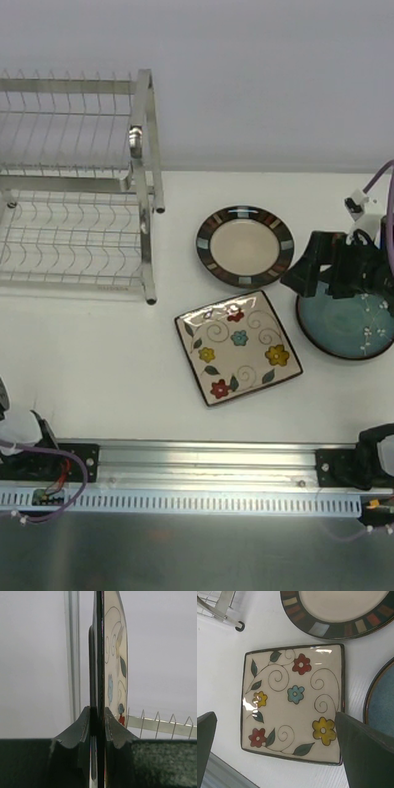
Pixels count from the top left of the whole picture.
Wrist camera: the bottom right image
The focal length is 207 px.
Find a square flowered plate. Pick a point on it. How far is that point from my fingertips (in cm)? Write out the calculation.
Where the fingertips would meet: at (273, 717), depth ≈ 14.9 cm
Square flowered plate: at (293, 704), depth ≈ 40.5 cm
Forward = object depth − fingertip depth = 40.5 − 14.9 = 25.6 cm
Right of the fingertips ≈ 3.7 cm
Down from the fingertips ≈ 0.3 cm
Straight-line distance = √(forward² + right² + down²) = √(25.6² + 3.7² + 0.3²) = 25.9 cm
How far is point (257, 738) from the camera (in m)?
0.429
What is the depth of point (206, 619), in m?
0.540
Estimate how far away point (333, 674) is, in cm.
36.4
